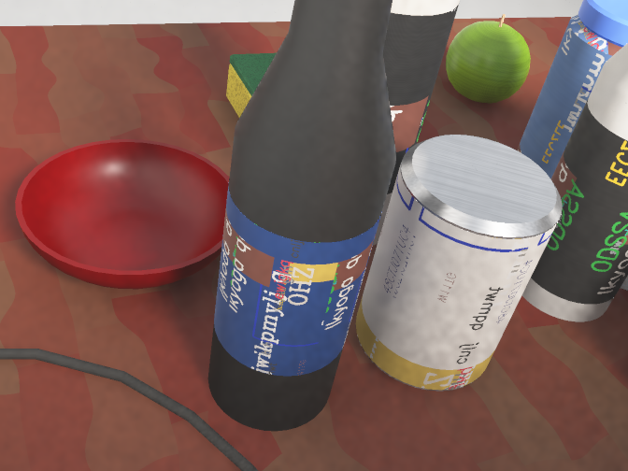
Query: Based on this photo, what's the distance between the bowl near (x=125, y=212) and the can near (x=453, y=259) in cm?
Result: 20.7 centimeters
Query: In this picture, how far from the camera is the bowl near (x=125, y=212) in cm?
Result: 42.0 centimeters
Query: How much more depth does the can near (x=453, y=259) have than the spot at pixel (x=303, y=22) in cm?
Result: 7.9 centimeters
Query: please estimate depth for the spot at pixel (x=497, y=103)
(Unit: cm)
Result: 61.4 centimeters
Query: How far does the spot at pixel (x=319, y=354) lie from the point of view of this shot in cm?
Result: 29.9 centimeters
